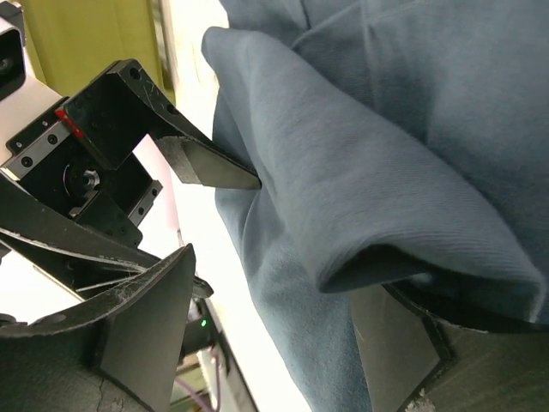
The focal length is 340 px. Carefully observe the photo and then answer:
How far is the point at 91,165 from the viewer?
21.9 cm

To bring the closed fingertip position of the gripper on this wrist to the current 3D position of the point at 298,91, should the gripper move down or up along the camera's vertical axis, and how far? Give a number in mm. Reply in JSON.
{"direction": "up", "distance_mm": 66}

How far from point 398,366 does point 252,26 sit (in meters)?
0.197

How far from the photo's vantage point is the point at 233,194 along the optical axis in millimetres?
253

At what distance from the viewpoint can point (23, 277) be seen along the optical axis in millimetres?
759

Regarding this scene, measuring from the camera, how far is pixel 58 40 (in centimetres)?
40.5

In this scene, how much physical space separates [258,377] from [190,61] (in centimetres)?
39.2

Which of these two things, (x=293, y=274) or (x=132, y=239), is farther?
(x=132, y=239)

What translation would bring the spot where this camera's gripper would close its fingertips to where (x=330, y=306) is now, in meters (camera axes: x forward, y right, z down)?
(0.006, 0.029, 0.025)

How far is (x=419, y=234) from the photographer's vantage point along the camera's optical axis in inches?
3.31

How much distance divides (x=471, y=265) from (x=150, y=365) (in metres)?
0.090

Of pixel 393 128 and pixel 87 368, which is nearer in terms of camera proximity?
pixel 87 368

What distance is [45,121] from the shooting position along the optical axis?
0.194 metres

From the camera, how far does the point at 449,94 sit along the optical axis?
0.103 meters

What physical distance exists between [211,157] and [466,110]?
0.168 meters

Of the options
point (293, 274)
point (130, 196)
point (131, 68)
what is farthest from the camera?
point (130, 196)

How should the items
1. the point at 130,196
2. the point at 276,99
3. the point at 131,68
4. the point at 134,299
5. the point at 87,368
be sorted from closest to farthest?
the point at 87,368 → the point at 134,299 → the point at 276,99 → the point at 131,68 → the point at 130,196

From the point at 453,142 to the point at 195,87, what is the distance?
1.116 feet

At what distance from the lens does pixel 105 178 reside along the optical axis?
229mm

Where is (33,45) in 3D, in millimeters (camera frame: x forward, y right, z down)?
(395, -285, -192)

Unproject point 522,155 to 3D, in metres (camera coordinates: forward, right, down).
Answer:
(0.088, 0.066, -0.014)

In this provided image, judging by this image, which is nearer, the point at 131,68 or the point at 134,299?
the point at 134,299

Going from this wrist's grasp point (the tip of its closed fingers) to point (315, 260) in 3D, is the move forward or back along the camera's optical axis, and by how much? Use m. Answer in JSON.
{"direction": "back", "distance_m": 0.049}

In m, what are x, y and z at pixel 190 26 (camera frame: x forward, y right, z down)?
(0.348, -0.086, -0.189)

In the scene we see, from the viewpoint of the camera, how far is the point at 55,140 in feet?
0.639

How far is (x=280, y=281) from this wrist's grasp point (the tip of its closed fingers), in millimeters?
34

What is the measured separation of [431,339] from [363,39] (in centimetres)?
11.3
